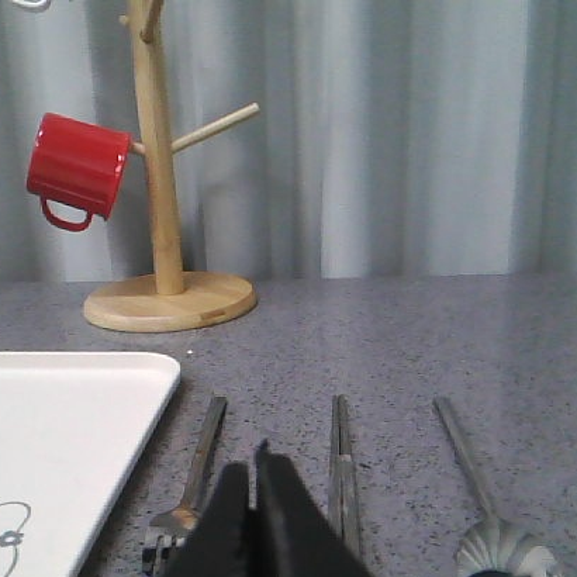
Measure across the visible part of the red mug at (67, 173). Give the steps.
True size ≈ 6.7 cm
Edge pixels: (30, 163), (118, 187)
Size in pixels = √((118 − 30)² + (187 − 163)²) = 91 px
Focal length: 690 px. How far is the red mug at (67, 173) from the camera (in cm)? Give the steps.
Distance from the camera = focal length × true size ÷ size in pixels = 690 × 6.7 ÷ 91 = 50.8 cm
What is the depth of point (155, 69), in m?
0.542
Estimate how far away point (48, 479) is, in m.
0.340
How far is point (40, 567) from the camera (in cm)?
27.5
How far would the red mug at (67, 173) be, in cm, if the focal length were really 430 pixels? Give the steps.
Distance from the camera = focal length × true size ÷ size in pixels = 430 × 6.7 ÷ 91 = 31.7 cm
